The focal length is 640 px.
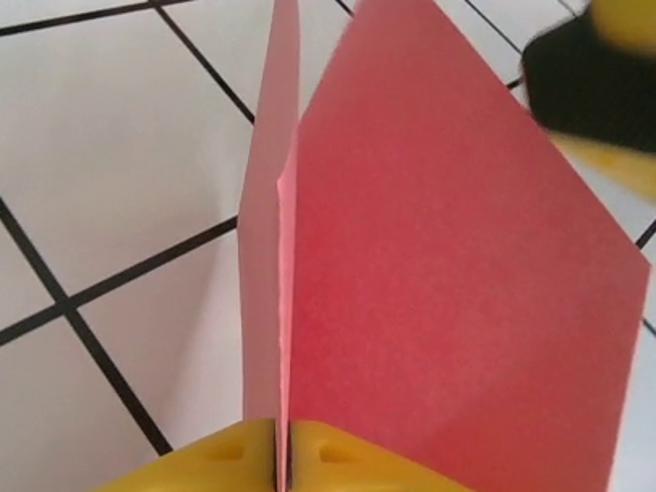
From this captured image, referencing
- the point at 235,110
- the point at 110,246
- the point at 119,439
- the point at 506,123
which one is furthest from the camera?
the point at 235,110

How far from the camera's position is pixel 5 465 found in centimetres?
14.1

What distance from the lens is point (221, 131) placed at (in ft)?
0.751

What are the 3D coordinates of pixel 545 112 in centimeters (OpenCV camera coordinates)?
(3.3, -2.1, 10.0)

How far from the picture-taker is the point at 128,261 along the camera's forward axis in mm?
184

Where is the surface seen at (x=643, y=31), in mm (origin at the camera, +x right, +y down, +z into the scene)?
(31, -21, 64)

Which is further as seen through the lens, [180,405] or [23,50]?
[23,50]

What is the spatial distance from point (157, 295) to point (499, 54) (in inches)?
10.13

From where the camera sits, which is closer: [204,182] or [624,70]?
[624,70]

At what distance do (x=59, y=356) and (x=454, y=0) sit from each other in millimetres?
306

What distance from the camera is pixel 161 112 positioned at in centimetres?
22.1

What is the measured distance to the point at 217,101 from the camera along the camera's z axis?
0.778 ft

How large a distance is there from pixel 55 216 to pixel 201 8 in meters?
0.126

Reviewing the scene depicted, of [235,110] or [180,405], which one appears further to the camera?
[235,110]

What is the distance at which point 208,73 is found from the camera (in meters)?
0.243

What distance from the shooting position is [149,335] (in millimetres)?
174

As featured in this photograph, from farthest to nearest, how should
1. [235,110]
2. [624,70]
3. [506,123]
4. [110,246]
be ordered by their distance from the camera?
1. [235,110]
2. [110,246]
3. [506,123]
4. [624,70]

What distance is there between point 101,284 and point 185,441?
49 mm

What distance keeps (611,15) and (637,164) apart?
4.5 cm

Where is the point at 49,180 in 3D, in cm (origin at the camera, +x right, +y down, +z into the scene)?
(-8.4, -2.0, 18.6)

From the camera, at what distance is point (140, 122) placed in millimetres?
214

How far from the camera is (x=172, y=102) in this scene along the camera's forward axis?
22.6cm
